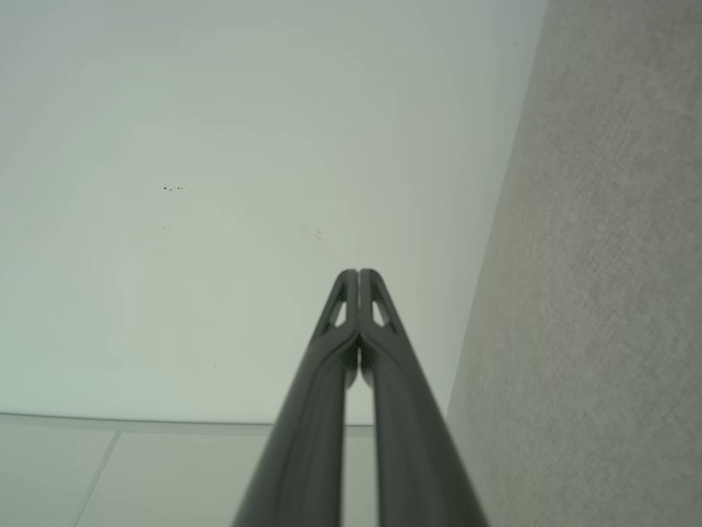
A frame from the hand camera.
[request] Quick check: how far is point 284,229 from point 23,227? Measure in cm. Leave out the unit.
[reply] 50.1
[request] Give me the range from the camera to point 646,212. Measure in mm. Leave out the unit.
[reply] 167
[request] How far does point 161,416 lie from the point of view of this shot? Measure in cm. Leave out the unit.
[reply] 92.3
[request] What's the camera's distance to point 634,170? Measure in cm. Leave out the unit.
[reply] 17.5
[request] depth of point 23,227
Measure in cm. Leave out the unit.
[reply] 66.0
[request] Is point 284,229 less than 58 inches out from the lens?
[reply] yep
